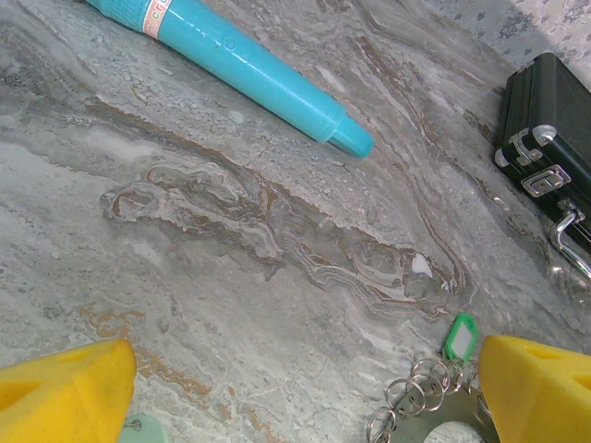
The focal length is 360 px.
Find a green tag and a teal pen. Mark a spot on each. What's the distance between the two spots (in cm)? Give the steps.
Green tag: pixel (460, 341), depth ~ 27.3 cm
Teal pen: pixel (186, 25), depth ~ 22.0 cm
Difference across the image ~ 28.5 cm
Depth difference = 27.3 - 22.0 = 5.3 cm
Straight-line distance = sqrt(difference across the image**2 + depth difference**2) = sqrt(28.5**2 + 5.3**2) = 29.0 cm
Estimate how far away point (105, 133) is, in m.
0.201
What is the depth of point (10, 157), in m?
0.173
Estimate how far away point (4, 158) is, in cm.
17.1
